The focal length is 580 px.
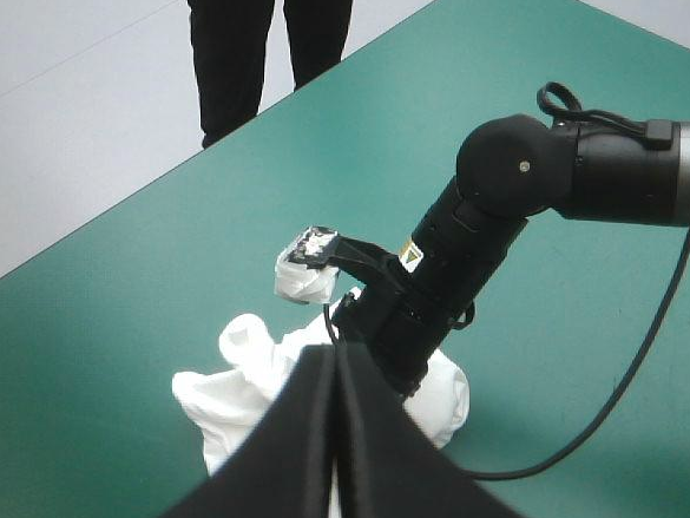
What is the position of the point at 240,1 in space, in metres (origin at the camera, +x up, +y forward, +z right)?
(0.519, 1.154, -0.211)

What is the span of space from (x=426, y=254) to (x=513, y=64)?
47.5 centimetres

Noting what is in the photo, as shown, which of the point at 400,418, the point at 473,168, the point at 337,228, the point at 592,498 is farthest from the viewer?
the point at 337,228

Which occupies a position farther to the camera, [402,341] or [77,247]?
[77,247]

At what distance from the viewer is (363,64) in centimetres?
78.9

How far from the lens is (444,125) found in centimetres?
70.7

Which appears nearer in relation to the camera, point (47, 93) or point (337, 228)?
point (337, 228)

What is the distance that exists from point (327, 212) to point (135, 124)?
60.25 inches

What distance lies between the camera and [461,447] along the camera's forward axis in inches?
19.64

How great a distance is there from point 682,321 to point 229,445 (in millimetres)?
415

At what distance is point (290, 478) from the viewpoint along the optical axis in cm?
7.2

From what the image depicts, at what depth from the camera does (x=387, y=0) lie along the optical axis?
2151 mm

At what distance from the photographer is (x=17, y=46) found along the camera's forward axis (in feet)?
7.471

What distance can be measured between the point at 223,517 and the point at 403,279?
332 millimetres

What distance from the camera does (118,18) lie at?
2314mm

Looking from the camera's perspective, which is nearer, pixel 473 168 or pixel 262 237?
pixel 473 168

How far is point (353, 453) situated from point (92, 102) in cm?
223.3

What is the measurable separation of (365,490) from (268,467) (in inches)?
0.51

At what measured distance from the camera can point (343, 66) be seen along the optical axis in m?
0.791

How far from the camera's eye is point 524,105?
0.711 metres

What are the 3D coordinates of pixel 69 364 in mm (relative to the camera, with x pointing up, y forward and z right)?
(-104, 583, -273)

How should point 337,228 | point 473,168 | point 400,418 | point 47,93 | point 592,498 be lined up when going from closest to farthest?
1. point 400,418
2. point 473,168
3. point 592,498
4. point 337,228
5. point 47,93

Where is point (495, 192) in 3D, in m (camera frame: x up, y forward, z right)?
(0.040, 0.350, 0.090)
